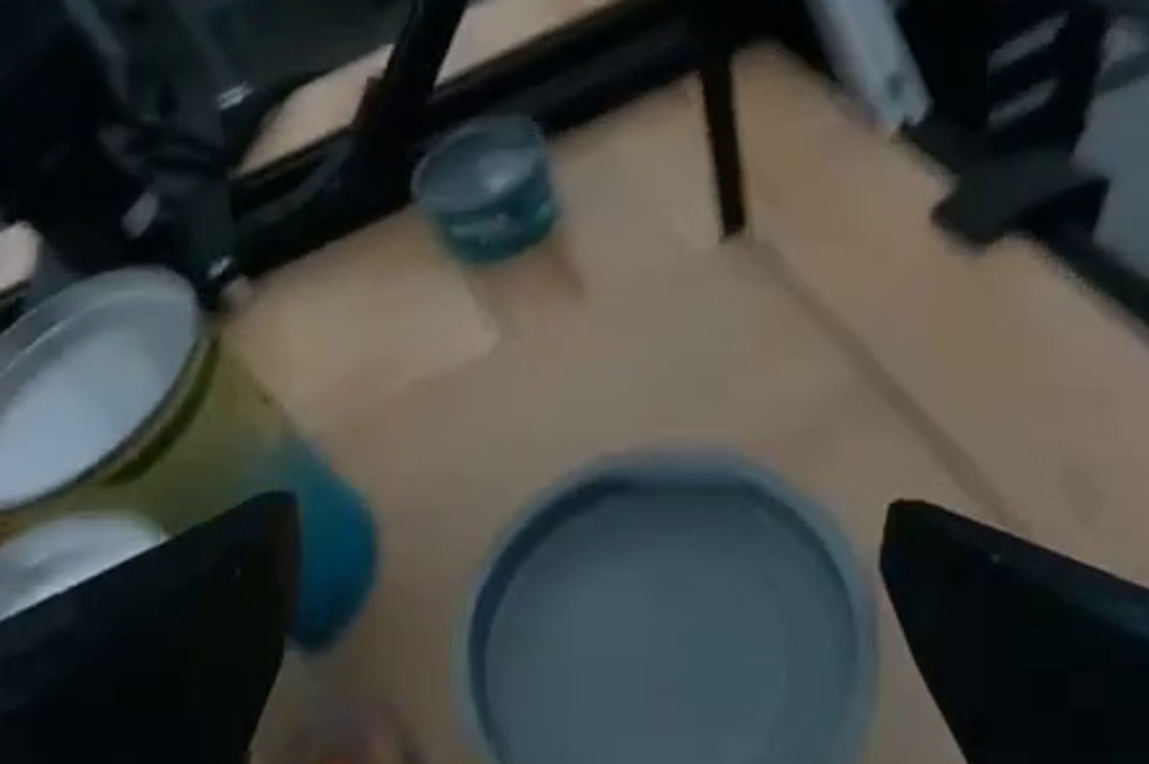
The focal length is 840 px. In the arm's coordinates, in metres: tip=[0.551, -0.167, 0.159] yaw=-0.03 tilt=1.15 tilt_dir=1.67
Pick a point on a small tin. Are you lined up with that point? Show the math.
Small tin: at (86, 543)
Where the gripper would land if lowered vertically: below the picture
Offset right in the picture ≈ -0.098 m
Offset up in the picture ≈ 0.025 m
Picture right, in the arm's axes = (cos(yaw), sin(yaw)) = (cos(-0.03), sin(-0.03)) = (1.000, -0.030)
Picture up, in the arm's axes = (-sin(yaw), cos(yaw)) = (0.030, 1.000)
Move = offset right · picture right + offset up · picture up = -0.098 · (1.000, -0.030) + 0.025 · (0.030, 1.000) = (-0.097, 0.028) m
Goal = tip + move = (0.551, -0.167) + (-0.097, 0.028) = (0.454, -0.139) m
Distance to move = √((-0.097)² + 0.028²) = 0.101 m
Lined up (within 0.02 m)? 0.101 ≥ 0.02, so no
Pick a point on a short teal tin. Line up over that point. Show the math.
Short teal tin: at (484, 192)
Where the gripper would land if lowered vertically: below the picture
Offset right in the picture ≈ -0.065 m
Offset up in the picture ≈ 0.270 m
Picture right, in the arm's axes = (cos(yaw), sin(yaw)) = (cos(-0.03), sin(-0.03)) = (1.000, -0.030)
Picture up, in the arm's axes = (-sin(yaw), cos(yaw)) = (0.030, 1.000)
Move = offset right · picture right + offset up · picture up = -0.065 · (1.000, -0.030) + 0.270 · (0.030, 1.000) = (-0.057, 0.272) m
Goal = tip + move = (0.551, -0.167) + (-0.057, 0.272) = (0.494, 0.105) m
Distance to move = √((-0.057)² + 0.272²) = 0.278 m
Lined up to begin with (within 0.02 m)? 0.278 ≥ 0.02, so no
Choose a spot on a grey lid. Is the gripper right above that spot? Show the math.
Grey lid: at (71, 380)
Where the gripper would land if lowered vertically: below the picture
Offset right in the picture ≈ -0.120 m
Offset up in the picture ≈ 0.071 m
Picture right, in the arm's axes = (cos(yaw), sin(yaw)) = (cos(-0.03), sin(-0.03)) = (1.000, -0.030)
Picture up, in the arm's axes = (-sin(yaw), cos(yaw)) = (0.030, 1.000)
Move = offset right · picture right + offset up · picture up = -0.120 · (1.000, -0.030) + 0.071 · (0.030, 1.000) = (-0.118, 0.075) m
Goal = tip + move = (0.551, -0.167) + (-0.118, 0.075) = (0.433, -0.092) m
Distance to move = √((-0.118)² + 0.075²) = 0.140 m
Lined up (within 0.02 m)? 0.140 ≥ 0.02, so no
